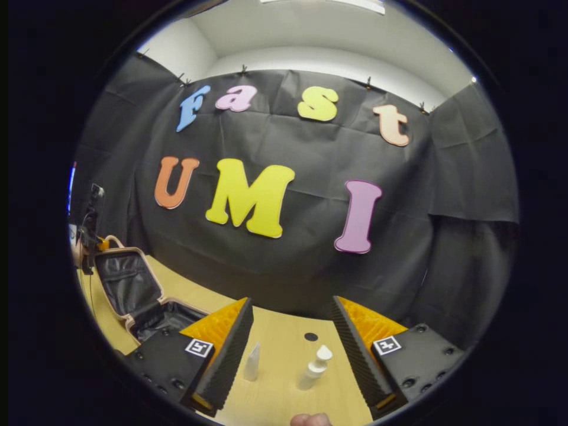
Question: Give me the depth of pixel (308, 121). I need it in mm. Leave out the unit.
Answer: 819

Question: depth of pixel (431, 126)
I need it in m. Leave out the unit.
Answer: 0.769

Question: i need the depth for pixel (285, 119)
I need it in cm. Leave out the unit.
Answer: 83.1

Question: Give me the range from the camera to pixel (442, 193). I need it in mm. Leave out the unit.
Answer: 722

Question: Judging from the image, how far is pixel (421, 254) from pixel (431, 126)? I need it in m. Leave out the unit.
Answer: 0.816

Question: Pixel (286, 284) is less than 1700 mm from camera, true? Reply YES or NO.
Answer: YES

